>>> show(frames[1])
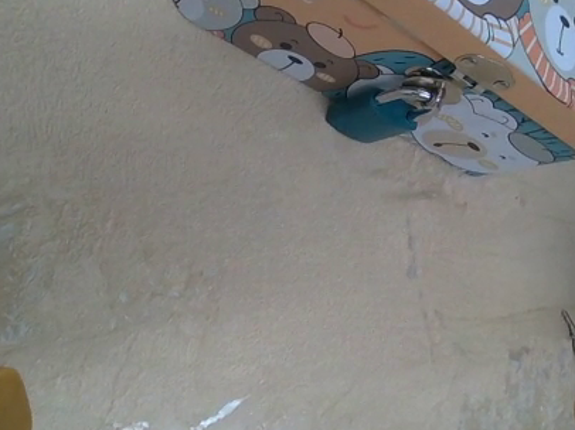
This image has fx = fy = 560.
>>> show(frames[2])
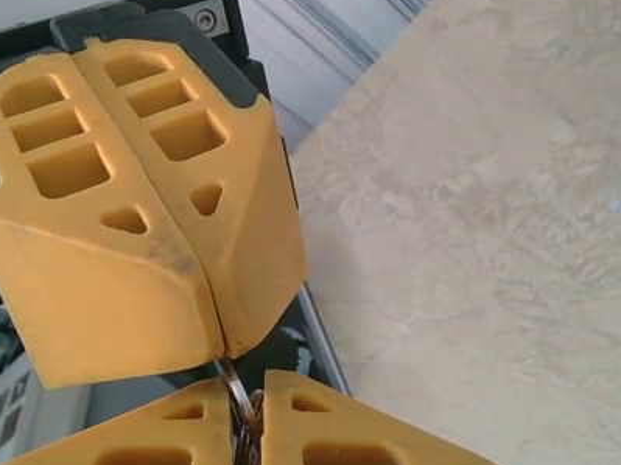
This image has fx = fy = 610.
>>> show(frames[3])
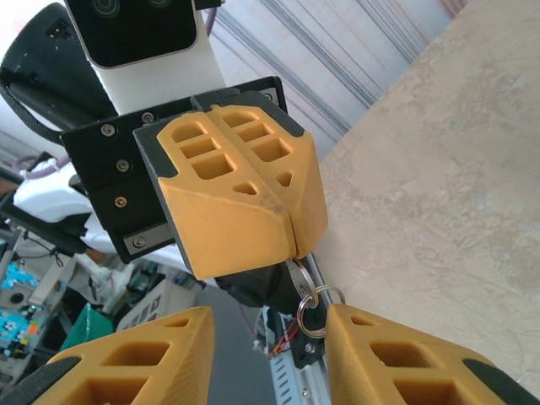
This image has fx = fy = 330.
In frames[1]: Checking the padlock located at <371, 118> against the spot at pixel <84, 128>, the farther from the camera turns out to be the padlock located at <371, 118>.
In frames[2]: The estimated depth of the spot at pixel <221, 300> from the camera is 0.08 meters.
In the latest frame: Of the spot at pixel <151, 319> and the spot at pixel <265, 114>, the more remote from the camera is the spot at pixel <151, 319>.
